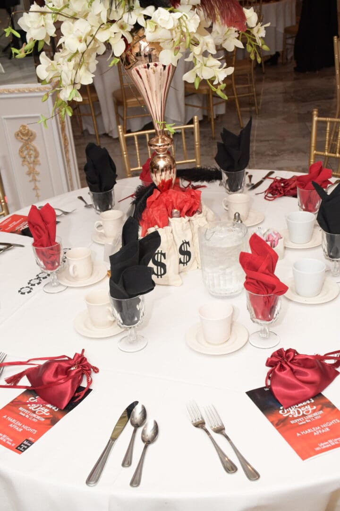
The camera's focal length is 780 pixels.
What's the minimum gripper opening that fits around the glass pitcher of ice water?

I'd put it at 0.12 m.

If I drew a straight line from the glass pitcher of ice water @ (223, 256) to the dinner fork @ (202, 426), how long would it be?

About 0.51 m, straight-line.

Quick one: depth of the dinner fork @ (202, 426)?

About 1.54 m.

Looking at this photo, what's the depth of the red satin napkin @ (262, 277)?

I'd estimate 1.68 m.

